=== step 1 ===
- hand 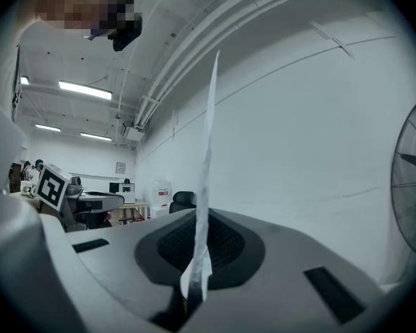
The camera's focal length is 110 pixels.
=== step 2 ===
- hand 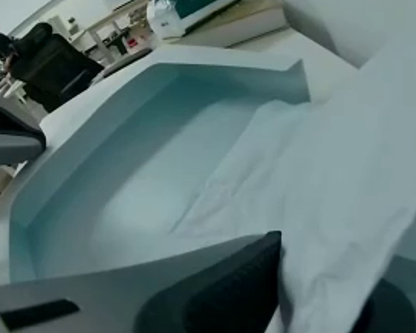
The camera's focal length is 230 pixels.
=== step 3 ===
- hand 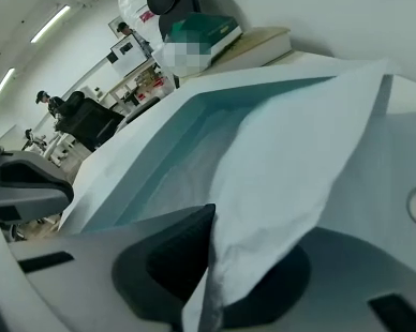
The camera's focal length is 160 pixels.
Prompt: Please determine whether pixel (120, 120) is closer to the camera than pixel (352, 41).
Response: No.

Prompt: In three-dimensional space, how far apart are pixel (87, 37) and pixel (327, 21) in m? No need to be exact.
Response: Roughly 6.5 m.

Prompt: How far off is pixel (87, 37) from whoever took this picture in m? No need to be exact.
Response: Roughly 3.5 m.

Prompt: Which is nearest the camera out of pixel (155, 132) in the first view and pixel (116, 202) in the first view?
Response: Pixel (116, 202) in the first view.

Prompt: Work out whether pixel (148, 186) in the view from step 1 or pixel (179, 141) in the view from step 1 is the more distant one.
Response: Pixel (148, 186) in the view from step 1.

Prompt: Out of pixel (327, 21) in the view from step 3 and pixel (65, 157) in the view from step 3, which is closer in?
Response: Pixel (327, 21) in the view from step 3.

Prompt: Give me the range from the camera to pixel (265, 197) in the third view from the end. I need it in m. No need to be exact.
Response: Roughly 0.8 m.

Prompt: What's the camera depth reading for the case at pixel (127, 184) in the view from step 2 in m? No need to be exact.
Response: Roughly 0.3 m.

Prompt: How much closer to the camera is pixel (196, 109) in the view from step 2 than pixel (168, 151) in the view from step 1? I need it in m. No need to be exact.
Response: 1.8 m.

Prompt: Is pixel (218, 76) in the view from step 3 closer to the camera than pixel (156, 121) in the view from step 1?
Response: Yes.

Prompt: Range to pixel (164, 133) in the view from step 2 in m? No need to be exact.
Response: Roughly 0.3 m.

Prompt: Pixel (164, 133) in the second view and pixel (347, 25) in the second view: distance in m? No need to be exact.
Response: Roughly 0.3 m.

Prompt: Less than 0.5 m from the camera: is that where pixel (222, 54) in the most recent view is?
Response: Yes.

